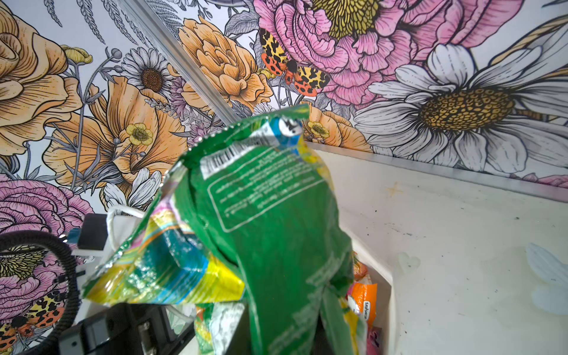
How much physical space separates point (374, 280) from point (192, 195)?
27.9 centimetres

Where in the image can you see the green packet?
(270, 221)

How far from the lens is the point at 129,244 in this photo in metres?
0.08

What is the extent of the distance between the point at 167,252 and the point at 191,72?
2.049 feet

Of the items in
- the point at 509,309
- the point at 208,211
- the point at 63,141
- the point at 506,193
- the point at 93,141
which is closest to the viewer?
the point at 208,211

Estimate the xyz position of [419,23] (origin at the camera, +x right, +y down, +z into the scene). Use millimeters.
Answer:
(166, -178, 234)

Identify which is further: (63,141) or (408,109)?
(63,141)

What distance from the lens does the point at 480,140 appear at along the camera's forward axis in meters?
0.31

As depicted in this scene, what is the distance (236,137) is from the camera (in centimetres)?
9.3

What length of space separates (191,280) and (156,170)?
0.61 meters

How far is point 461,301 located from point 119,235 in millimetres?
453

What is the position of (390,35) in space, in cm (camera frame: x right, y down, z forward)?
(14.5, -18.3, 25.9)

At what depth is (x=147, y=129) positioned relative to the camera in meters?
0.55

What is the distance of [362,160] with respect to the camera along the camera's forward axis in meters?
0.47

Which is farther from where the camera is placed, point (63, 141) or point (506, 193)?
point (63, 141)

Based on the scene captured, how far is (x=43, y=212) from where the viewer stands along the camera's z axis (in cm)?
44.4

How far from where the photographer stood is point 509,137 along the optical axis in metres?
0.29

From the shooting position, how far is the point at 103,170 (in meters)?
0.50
